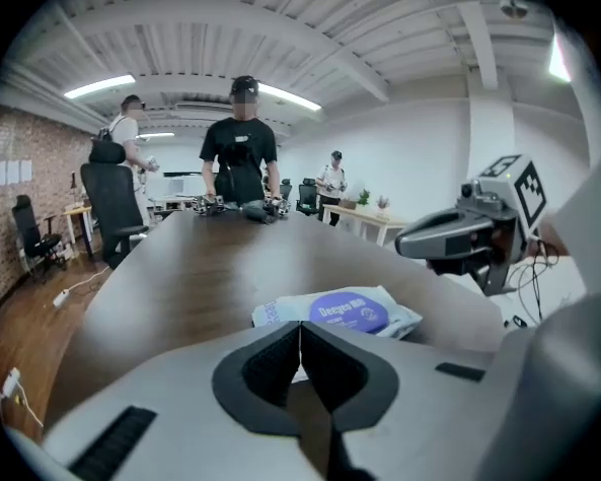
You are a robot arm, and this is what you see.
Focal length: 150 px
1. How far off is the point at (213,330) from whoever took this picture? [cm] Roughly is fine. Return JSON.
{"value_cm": 15}
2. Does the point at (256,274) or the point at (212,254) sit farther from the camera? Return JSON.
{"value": "point at (212,254)"}
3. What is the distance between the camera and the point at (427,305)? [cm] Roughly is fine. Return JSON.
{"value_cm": 24}
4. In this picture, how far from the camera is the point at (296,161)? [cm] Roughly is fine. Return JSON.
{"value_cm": 444}
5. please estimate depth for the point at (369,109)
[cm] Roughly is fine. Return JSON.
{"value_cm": 218}
